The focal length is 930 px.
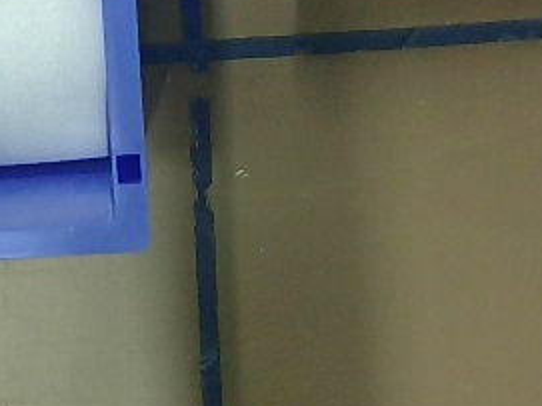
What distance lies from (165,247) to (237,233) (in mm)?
37

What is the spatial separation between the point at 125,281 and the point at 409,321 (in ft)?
0.478

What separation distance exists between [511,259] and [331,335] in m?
0.097

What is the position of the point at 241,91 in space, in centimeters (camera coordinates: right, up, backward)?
(-1.5, 5.5, -45.3)

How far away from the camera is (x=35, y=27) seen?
1.317ft

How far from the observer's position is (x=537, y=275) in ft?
1.611

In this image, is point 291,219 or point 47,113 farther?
point 291,219

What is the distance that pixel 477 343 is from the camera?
0.493 metres

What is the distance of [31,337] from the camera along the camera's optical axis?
1.508 feet

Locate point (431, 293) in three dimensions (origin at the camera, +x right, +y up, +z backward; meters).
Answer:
(0.079, -0.045, -0.485)

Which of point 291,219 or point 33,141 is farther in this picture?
point 291,219

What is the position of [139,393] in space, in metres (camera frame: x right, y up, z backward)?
(-0.068, -0.098, -0.473)

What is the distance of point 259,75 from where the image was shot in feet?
1.485

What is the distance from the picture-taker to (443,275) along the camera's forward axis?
0.484 meters

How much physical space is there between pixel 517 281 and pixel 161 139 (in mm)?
193

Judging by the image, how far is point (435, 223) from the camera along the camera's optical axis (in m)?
0.479

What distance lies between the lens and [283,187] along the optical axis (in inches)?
18.28

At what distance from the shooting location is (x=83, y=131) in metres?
0.413

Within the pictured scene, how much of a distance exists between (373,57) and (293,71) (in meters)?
0.039

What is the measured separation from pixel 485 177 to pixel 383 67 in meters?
0.075
